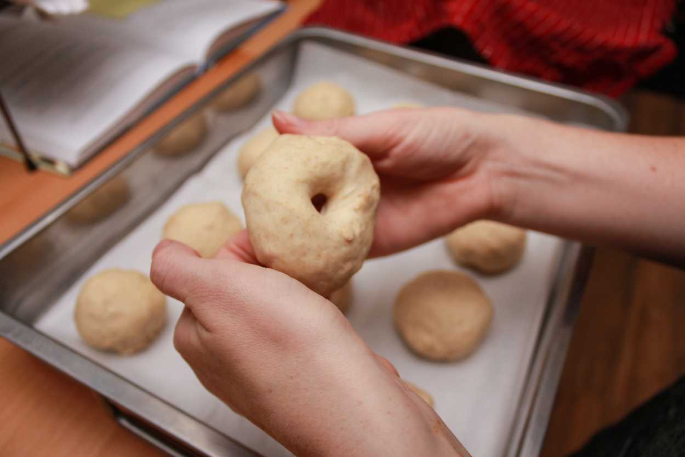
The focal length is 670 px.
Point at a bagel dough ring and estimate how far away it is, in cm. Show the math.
Position in the image: (298, 216)
Endpoints: (301, 136), (323, 295)
Span in the image = √((323 − 301)² + (295 − 136)²) = 161 px
Physical span ≈ 8.5 cm
Distance from the camera = focal length × physical span ÷ span in the image = 670 × 8.5 ÷ 161 = 35.4 cm
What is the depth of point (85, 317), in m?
0.444
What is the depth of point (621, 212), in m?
0.414
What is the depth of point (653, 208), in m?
0.403
